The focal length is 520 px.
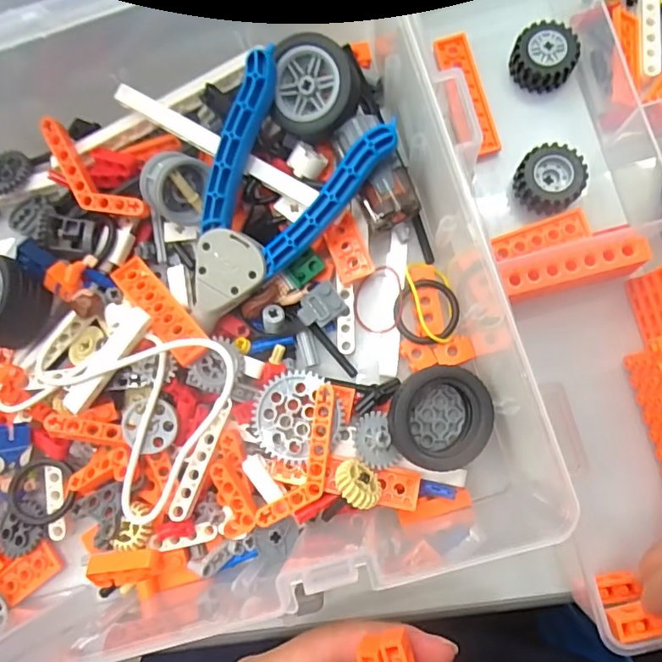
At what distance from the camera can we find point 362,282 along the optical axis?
0.826ft

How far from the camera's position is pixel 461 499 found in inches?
8.83

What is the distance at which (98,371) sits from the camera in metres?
0.221

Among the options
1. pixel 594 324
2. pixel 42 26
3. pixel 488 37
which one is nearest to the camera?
pixel 42 26

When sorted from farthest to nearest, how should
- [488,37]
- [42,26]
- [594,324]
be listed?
[488,37], [594,324], [42,26]

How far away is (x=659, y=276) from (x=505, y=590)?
149 millimetres

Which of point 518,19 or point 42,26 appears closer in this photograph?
point 42,26

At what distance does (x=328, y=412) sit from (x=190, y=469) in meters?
0.065

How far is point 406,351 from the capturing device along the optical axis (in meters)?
0.237

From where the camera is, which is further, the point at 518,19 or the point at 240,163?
the point at 518,19

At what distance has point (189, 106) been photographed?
0.249 m

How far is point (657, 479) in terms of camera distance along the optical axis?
226mm

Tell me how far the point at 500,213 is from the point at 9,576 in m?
0.285

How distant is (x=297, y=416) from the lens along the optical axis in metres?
0.227

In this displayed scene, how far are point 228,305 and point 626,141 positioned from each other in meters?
0.201

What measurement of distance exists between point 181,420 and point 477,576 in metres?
0.148

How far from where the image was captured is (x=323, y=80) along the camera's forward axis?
22.8 centimetres

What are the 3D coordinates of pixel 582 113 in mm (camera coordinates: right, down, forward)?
(122, -106, 252)

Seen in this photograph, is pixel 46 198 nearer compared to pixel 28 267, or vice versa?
pixel 28 267

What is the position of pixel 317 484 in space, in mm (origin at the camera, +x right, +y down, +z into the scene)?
(-5, 64, 215)

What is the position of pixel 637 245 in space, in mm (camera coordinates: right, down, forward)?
(129, -36, 219)

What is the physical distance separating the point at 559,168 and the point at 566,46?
0.059m

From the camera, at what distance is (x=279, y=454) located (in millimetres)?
225
